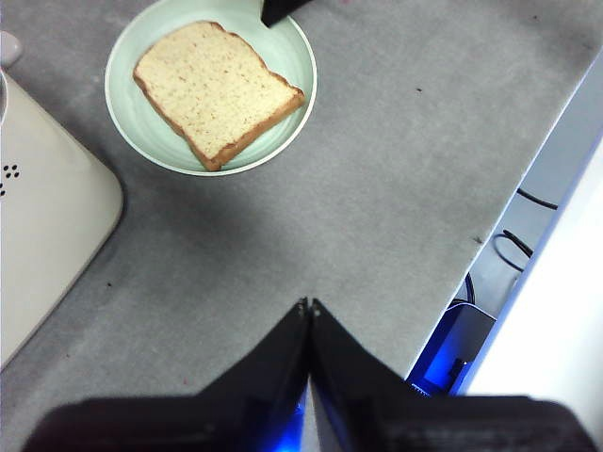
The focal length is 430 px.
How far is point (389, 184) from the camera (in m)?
0.402
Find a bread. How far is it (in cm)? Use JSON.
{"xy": [203, 79], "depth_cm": 40.6}
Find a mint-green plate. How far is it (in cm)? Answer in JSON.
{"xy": [284, 46], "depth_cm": 42.9}
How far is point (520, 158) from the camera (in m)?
0.405
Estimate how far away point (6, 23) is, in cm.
47.1
